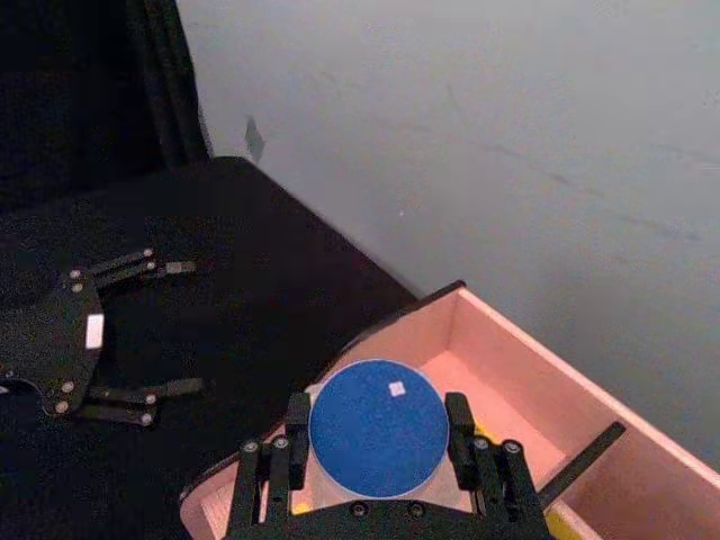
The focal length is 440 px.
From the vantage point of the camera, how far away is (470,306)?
25.8 centimetres

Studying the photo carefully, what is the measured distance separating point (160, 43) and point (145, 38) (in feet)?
0.071

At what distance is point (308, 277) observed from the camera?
1.613 ft

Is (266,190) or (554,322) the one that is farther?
(266,190)

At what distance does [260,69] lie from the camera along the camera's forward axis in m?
0.561

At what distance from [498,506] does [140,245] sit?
0.532 metres

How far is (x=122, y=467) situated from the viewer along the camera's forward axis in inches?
12.71

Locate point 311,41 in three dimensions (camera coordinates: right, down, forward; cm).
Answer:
(-4.7, -23.2, 44.6)

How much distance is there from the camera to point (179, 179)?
26.50 inches

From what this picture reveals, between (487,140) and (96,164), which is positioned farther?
(96,164)

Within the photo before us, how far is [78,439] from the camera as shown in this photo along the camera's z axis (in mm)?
340

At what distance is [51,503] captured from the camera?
304 millimetres

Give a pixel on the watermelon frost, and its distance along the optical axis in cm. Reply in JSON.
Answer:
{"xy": [378, 428], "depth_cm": 14.8}

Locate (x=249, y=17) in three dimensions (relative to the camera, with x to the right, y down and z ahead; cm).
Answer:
(-13.0, -30.5, 53.0)

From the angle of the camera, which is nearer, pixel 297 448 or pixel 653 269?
pixel 297 448

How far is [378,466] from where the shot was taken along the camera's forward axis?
14.3cm

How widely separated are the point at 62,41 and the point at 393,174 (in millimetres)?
577

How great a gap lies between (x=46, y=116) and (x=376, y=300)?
612mm
